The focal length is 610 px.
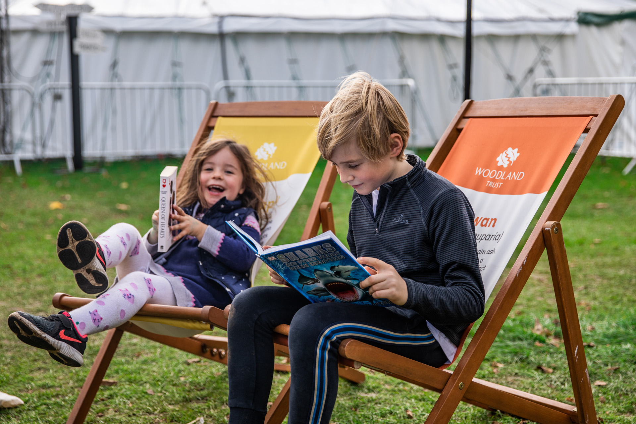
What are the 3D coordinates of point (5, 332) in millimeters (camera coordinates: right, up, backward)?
(-1585, -611, -3102)

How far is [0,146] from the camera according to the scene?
9.21m

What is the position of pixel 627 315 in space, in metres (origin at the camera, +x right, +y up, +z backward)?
(1.59, -0.53, -3.14)

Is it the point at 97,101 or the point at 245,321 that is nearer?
the point at 245,321

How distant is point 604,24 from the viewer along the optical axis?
10344mm

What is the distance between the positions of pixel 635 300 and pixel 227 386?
2293mm

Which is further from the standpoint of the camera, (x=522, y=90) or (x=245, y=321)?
(x=522, y=90)

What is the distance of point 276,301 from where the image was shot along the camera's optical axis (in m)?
1.78

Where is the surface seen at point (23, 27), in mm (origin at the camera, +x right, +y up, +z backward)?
(-4494, 2806, -9328)

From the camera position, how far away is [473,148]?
2.37m

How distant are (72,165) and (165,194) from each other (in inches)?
287

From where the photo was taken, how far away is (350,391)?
257 cm

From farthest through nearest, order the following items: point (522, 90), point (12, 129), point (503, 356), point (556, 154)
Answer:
point (522, 90) > point (12, 129) > point (503, 356) > point (556, 154)

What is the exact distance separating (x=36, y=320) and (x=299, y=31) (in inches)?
355

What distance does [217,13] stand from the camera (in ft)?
33.2

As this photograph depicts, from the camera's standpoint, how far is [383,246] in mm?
1785

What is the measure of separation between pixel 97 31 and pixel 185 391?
637 cm

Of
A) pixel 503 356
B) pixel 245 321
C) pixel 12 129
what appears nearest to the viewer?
pixel 245 321

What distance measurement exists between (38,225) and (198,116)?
208 inches

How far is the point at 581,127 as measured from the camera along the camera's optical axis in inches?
79.4

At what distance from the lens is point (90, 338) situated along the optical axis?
312cm

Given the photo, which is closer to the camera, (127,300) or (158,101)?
(127,300)

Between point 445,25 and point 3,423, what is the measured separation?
977cm
